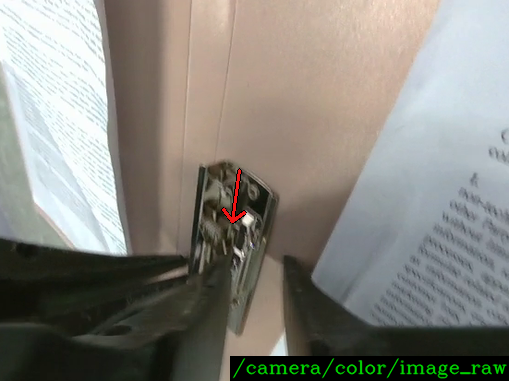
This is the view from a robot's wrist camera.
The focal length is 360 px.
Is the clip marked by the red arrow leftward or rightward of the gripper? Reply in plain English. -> The lateral correction needed for the clip marked by the red arrow is to the left.
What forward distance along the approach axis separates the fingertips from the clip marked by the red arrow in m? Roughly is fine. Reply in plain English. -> Along the tool axis, the clip marked by the red arrow sits beyond the tool tip by 0.02 meters.
